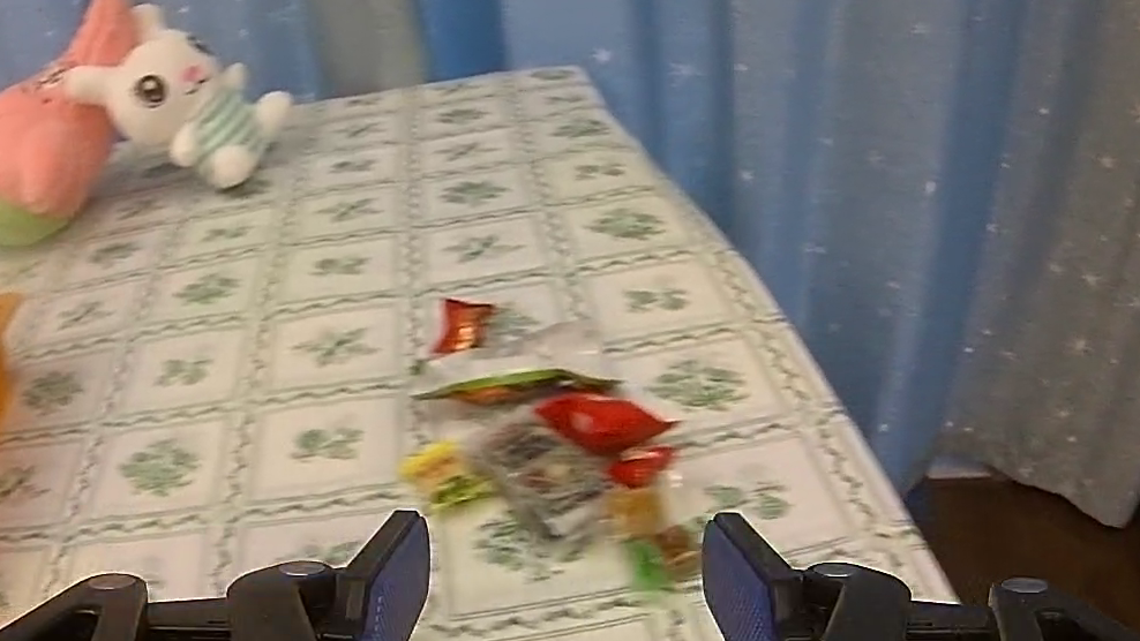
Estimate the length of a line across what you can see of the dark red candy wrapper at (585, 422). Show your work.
Actual size ~ 6.1 cm
Edges: (541, 417), (661, 433)
Size in pixels = sqrt((661 - 541)**2 + (433 - 417)**2) = 121 px
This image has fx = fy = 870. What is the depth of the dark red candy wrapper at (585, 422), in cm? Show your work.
Depth = focal length * actual size / size in pixels = 870 * 6.1 / 121 = 43.9 cm
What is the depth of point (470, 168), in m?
0.711
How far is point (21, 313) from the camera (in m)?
0.583
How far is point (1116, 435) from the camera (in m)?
1.157
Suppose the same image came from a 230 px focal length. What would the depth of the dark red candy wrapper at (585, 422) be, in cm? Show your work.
Depth = focal length * actual size / size in pixels = 230 * 6.1 / 121 = 11.6 cm
